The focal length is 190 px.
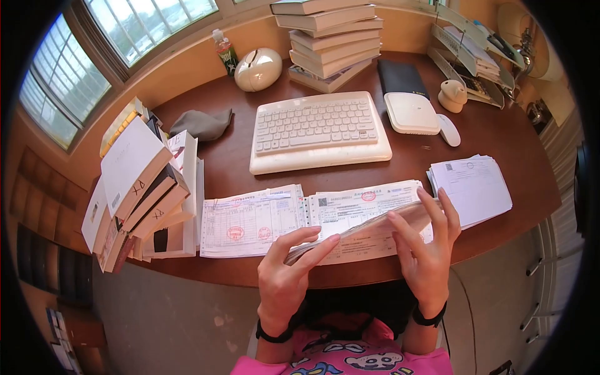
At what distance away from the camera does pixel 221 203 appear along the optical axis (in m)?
0.430

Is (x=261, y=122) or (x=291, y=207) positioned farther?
(x=261, y=122)

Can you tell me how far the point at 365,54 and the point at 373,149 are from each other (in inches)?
14.01

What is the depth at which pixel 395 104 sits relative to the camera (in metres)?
0.395

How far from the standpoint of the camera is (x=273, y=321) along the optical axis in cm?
22.5

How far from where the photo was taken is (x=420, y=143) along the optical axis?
0.396 m

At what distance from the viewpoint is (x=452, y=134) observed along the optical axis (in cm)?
36.2

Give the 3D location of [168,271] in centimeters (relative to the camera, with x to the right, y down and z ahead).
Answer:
(-35.1, 22.3, 40.5)

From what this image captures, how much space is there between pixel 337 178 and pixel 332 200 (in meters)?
0.053

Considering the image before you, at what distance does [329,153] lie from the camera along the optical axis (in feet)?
1.301

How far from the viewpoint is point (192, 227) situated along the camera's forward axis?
14.73 inches

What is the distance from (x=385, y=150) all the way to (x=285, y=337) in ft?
1.363

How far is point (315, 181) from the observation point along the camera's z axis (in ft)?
1.334

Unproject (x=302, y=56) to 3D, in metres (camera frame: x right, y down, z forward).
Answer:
(0.018, -0.401, 0.479)

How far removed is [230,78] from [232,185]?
50.1cm

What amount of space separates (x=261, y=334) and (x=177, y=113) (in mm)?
848

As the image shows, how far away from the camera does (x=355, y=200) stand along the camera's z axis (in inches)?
14.48

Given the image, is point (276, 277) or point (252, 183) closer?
point (276, 277)

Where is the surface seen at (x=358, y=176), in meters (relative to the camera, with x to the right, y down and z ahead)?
(0.131, -0.028, 0.393)

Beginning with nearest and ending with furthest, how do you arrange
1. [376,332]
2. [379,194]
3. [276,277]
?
[276,277] < [379,194] < [376,332]

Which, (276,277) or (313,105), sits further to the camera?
(313,105)

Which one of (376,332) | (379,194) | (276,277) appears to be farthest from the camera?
(376,332)

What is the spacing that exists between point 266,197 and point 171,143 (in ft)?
0.905
